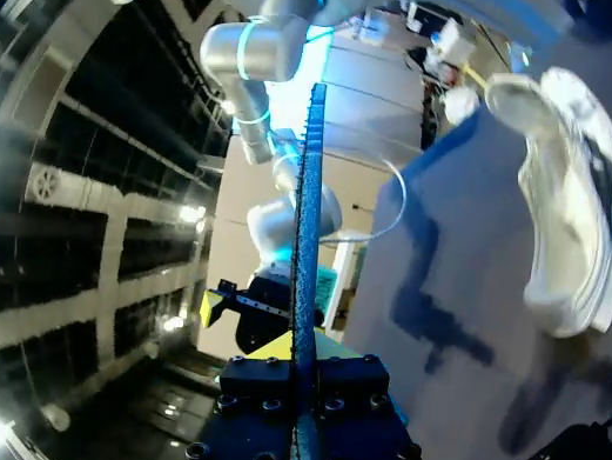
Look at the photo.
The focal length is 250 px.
The distance from the camera to the spot at <466, 66> is 1502 mm.
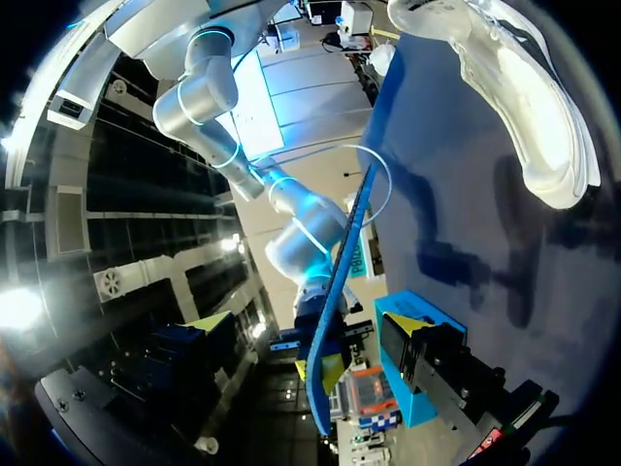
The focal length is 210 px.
The distance from the camera to the spot at <448, 94> is 222 mm.
